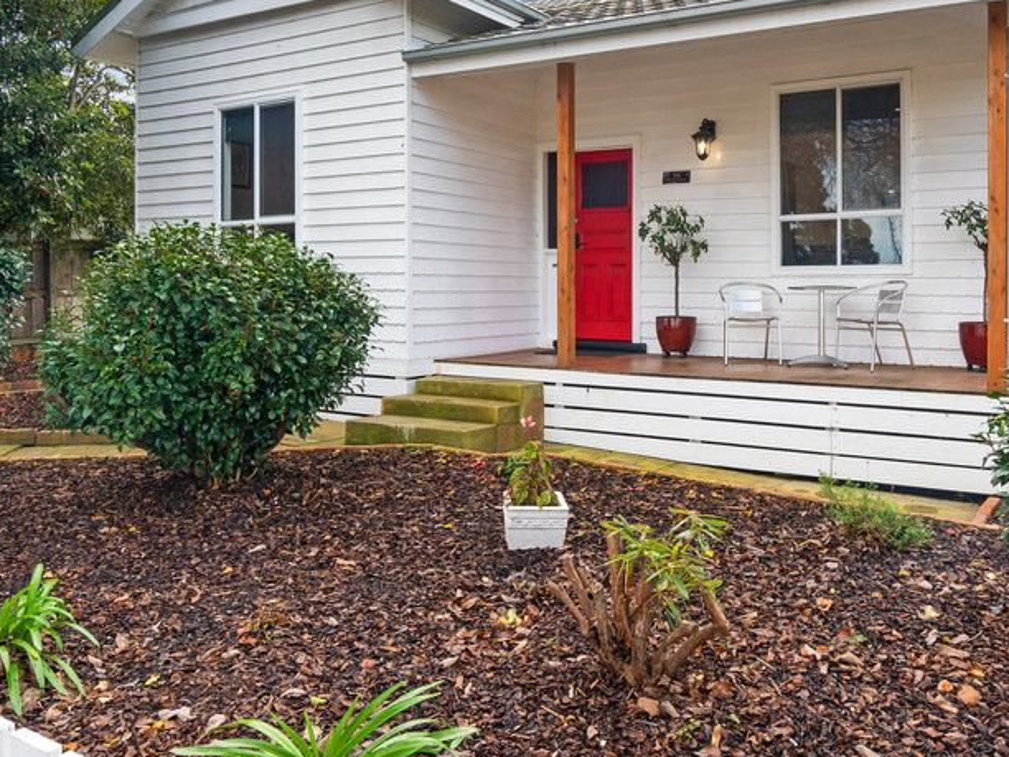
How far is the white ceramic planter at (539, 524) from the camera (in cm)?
426.6
